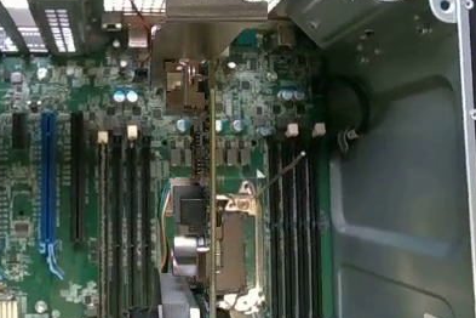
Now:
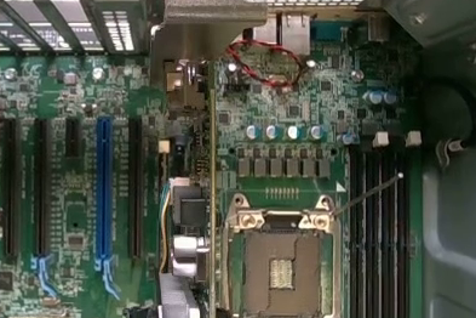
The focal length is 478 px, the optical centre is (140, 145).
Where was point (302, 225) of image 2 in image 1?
[228, 208]
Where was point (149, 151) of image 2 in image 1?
[90, 143]
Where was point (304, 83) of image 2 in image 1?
[227, 82]
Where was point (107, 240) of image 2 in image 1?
[51, 226]
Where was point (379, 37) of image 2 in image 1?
[287, 42]
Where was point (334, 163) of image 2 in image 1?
[254, 152]
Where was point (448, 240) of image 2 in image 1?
[351, 217]
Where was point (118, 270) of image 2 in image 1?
[61, 253]
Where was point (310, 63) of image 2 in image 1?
[231, 65]
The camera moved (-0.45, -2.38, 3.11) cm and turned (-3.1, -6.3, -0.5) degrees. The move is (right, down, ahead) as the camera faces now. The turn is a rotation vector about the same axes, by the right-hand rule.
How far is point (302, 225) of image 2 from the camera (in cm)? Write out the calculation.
Same point in image 1: (228, 208)
Lens distortion: small
Without the rotation = (228, 208) rotated by (3.1, 6.3, 0.5) degrees = (283, 184)
Parallax in y = 184 - 225 = -41 px
Pixels from centre = 184 - 145 = 39 px
Depth = (focal length * move down - pixels from centre * move ahead) / parallax = (478 * (-2.38) - 39 * 3.11) / (-41) = (-1137.64 - 121.29) / (-41) = -1258.93 / (-41) = 30.7 cm
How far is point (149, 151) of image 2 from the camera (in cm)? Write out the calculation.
Same point in image 1: (90, 143)
Lens distortion: small
Without the rotation = (90, 143) rotated by (3.1, 6.3, 0.5) degrees = (143, 117)
Parallax in y = 117 - 151 = -34 px
Pixels from centre = 117 - 145 = -28 px
Depth = (focal length * move down - pixels from centre * move ahead) / parallax = (478 * (-2.38) - (-28) * 3.11) / (-34) = (-1137.64 - (-87.08)) / (-34) = -1050.56 / (-34) = 30.9 cm
